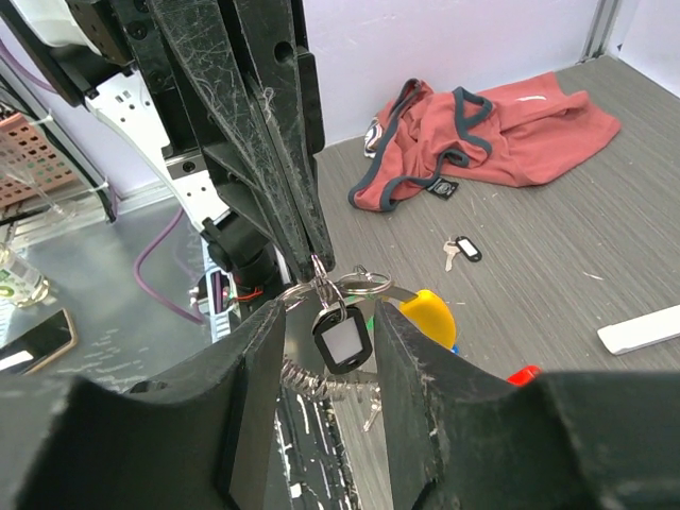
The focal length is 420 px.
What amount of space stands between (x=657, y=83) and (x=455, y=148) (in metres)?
0.397

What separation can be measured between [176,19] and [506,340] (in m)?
0.488

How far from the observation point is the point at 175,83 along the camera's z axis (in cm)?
16.1

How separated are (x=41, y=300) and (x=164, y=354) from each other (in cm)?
27.7

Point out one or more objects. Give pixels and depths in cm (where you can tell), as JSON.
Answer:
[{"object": "keyring", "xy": [342, 342]}, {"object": "black-tagged key", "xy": [463, 248], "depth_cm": 59.6}]

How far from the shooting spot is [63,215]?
0.818 metres

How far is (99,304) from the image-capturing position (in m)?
0.662

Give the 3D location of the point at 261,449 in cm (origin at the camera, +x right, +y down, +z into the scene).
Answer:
(-1.7, 4.6, 10.0)

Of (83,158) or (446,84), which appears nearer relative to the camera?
(83,158)

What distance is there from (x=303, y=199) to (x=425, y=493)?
105mm

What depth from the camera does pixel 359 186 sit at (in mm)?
683

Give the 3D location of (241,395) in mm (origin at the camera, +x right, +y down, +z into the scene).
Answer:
(-18, 26, 79)

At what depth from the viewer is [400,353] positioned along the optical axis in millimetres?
94

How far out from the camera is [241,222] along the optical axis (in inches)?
20.36

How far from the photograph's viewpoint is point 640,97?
71.4 cm

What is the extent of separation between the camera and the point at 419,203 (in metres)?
0.666

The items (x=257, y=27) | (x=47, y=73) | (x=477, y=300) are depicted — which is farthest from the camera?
(x=477, y=300)

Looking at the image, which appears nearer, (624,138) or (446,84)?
(624,138)
